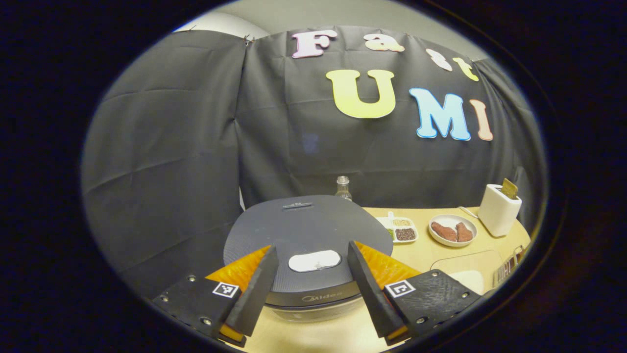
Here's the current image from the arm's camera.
### Looking at this photo, what's the depth of the surface at (x=414, y=217)? Measure in centimetres. Digits only.
50.7

### Range to the surface at (x=325, y=160)? Measure in centimetres. Digits only.
73.1

### how far the surface at (x=257, y=118) from the surface at (x=325, y=160)
Measure in centimetres. Digits only.
44.3

